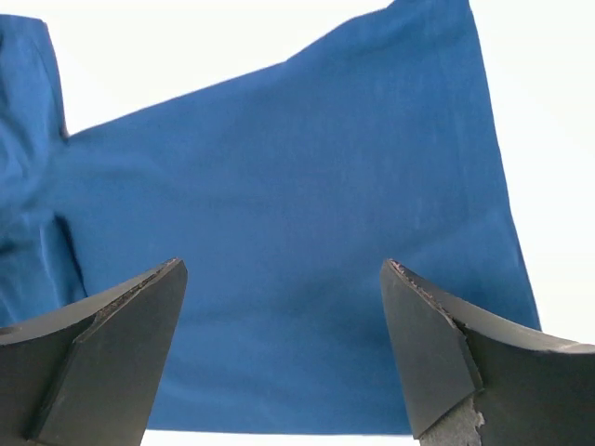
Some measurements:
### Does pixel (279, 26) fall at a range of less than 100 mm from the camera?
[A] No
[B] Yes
A

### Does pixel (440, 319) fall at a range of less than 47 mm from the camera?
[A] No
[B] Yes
A

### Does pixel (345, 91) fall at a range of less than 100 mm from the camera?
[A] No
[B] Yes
A

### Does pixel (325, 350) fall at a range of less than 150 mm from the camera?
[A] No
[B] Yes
A

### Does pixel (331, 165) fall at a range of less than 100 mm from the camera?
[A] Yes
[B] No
B

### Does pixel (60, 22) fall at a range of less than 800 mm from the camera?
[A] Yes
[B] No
A

